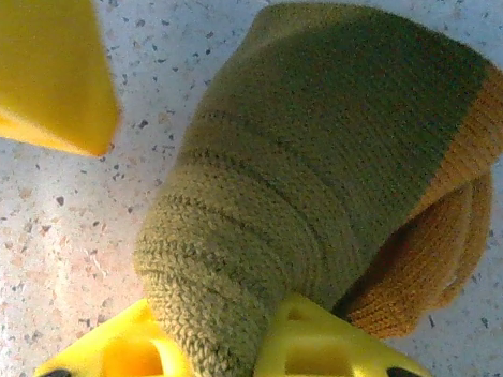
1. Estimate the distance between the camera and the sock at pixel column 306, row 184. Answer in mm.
About 82 millimetres.
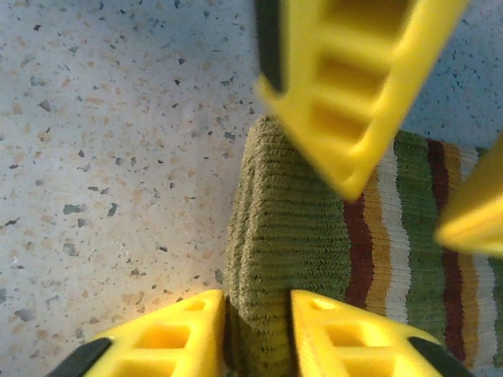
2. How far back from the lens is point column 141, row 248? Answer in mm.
I'd estimate 92 millimetres.
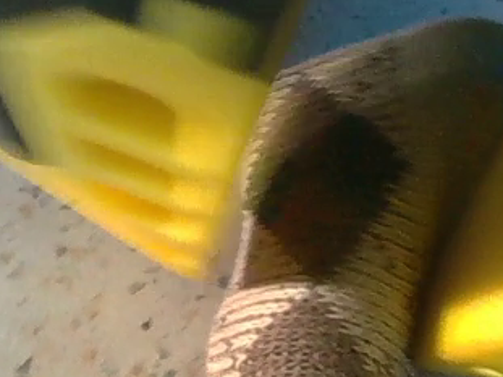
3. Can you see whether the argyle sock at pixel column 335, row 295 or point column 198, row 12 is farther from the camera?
The argyle sock at pixel column 335, row 295 is the more distant one.
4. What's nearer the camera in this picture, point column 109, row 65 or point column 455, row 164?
Point column 109, row 65 is in front.
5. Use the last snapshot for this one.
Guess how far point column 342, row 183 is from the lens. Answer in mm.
It's about 94 millimetres away.
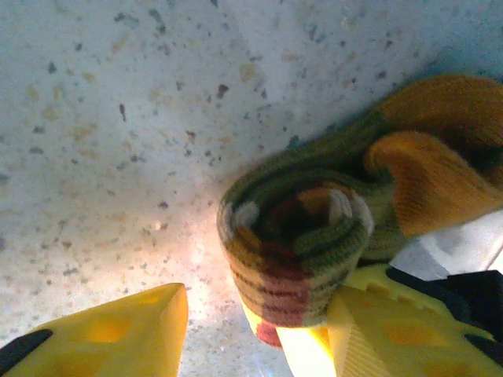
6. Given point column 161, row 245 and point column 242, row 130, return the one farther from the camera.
Point column 161, row 245, I'd say.
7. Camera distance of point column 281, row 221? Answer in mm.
88 millimetres, roughly.
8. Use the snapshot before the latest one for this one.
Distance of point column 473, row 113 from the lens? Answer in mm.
Close to 97 millimetres.
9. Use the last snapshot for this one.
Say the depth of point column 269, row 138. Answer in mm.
Depth: 81 millimetres.
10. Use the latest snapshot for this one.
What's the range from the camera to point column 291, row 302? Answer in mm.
Close to 83 millimetres.
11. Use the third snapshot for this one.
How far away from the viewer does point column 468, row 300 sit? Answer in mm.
The depth is 81 millimetres.
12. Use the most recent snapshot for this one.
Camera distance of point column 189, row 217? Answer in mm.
92 millimetres.
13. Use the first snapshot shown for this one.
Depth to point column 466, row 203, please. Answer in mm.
That's 114 millimetres.
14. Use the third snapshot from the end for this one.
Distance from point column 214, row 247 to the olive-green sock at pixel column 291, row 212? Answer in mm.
Somewhere around 27 millimetres.
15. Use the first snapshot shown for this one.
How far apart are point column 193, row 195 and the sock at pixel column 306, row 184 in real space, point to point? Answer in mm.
They're about 22 millimetres apart.
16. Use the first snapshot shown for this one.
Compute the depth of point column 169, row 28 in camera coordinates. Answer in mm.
Close to 148 millimetres.
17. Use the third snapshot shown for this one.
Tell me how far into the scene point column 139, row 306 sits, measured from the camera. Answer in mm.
Estimated at 116 millimetres.
